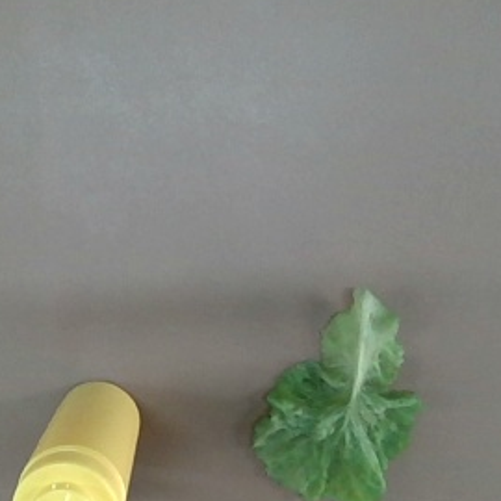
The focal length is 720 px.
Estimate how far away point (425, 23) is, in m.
0.51
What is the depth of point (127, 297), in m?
0.55
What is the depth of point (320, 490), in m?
0.56
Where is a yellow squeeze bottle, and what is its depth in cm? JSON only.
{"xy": [73, 487], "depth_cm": 39.6}
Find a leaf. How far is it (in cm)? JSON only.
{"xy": [333, 431], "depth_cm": 54.5}
